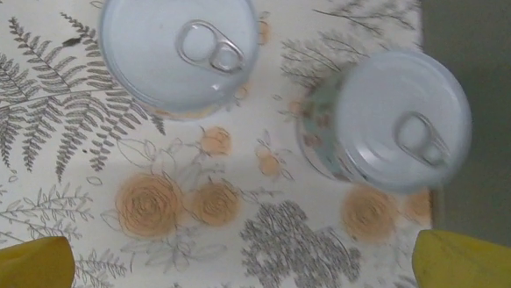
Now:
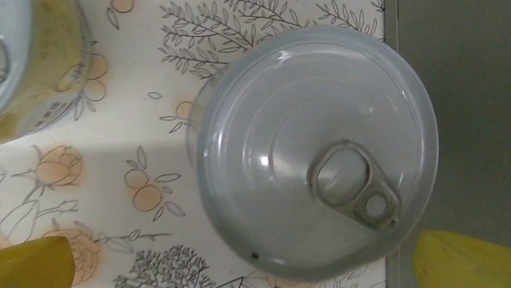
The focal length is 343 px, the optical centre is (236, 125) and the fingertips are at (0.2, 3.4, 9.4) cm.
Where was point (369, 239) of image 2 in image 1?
[429, 172]
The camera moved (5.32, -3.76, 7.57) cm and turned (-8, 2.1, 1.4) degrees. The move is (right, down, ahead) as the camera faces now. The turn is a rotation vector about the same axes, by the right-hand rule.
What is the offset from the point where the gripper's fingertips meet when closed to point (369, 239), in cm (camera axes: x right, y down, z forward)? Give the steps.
Match in image 1: (429, 172)
Lens distortion: small
Without the rotation = (429, 172) rotated by (8, -2.1, -1.4) degrees = (412, 119)
Shift in y = 119 - 239 = -120 px
Pixels from centre = 119 - 125 = -6 px
Depth = (focal length * move down - pixels from centre * move ahead) / shift = (343 * (-3.76) - (-6) * 7.57) / (-120) = (-1289.68 - (-45.42)) / (-120) = -1244.26 / (-120) = 10.4 cm
Right of the camera = (x - centre x) * depth / focal length = (369 - 236) * 10.4 / 343 = 4.0 cm
Down from the camera = (y - centre y) * depth / focal length = (239 - 125) * 10.4 / 343 = 3.5 cm
From the fingertips = (right, down, depth) - fingertips = (4.0, 3.5, 10.4) - (0.2, 3.4, 9.4) = (3.8, 0.1, 1.0) cm
If I closed now, would that point be between the fingertips? maybe
